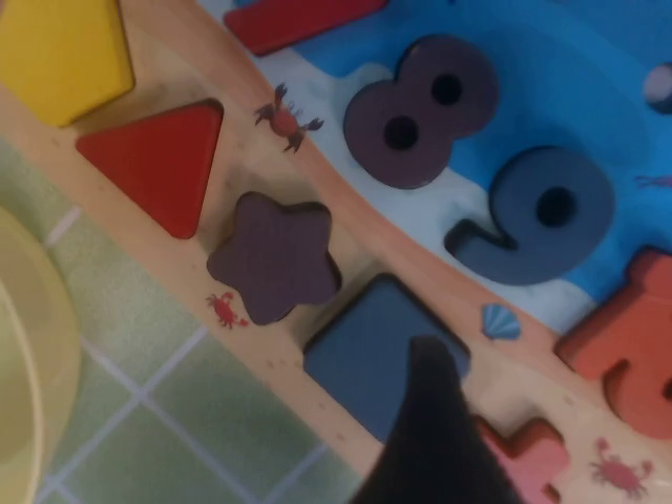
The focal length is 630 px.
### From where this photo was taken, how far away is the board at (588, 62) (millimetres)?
about 163 mm

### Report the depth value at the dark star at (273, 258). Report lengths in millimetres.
about 171 mm

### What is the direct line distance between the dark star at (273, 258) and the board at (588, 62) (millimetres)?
about 96 mm

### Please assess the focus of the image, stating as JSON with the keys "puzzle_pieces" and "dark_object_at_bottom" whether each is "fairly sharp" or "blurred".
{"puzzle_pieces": "fairly sharp", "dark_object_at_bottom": "blurred"}

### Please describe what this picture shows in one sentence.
The picture shows a beach-themed puzzle board with colourful number and shape pieces, lying on a green surface with a grid of pale lines, with a translucent yellowish round object at the left and a dark, blurred object at the bottom.

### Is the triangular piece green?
No, the triangular piece is red.

